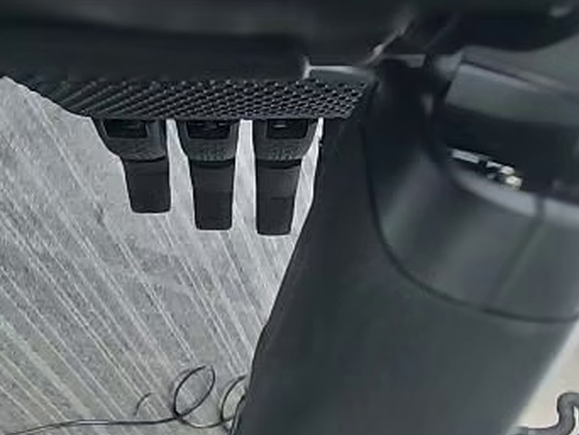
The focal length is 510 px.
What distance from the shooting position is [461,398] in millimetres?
67

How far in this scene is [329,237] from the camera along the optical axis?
0.219 feet

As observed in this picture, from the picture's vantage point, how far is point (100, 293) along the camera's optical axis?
768 millimetres

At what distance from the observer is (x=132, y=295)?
808mm

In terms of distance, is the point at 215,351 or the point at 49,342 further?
the point at 215,351

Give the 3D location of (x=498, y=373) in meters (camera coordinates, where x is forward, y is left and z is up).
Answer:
(0.065, -0.025, -0.019)

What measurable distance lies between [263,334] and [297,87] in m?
0.039

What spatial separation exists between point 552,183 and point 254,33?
0.036 metres

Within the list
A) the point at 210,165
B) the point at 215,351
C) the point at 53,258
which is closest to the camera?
the point at 210,165

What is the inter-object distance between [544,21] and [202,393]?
3.308 feet

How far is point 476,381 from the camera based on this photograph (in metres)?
0.065

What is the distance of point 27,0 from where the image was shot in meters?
0.048

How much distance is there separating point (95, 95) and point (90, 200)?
666mm

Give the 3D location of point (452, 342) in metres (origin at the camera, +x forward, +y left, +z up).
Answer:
(0.063, -0.019, -0.015)

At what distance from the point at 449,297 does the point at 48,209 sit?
705mm

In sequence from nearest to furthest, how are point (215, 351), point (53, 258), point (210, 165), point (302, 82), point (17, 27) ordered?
point (17, 27) < point (302, 82) < point (210, 165) < point (53, 258) < point (215, 351)

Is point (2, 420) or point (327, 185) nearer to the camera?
point (327, 185)

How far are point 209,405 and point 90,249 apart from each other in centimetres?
43.5

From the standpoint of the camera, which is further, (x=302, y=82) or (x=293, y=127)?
(x=293, y=127)

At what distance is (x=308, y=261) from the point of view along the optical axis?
7.0 centimetres

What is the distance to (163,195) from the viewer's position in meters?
0.181

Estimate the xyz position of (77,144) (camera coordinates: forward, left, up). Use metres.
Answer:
(0.672, 0.287, 0.098)

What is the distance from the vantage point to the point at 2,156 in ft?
2.019
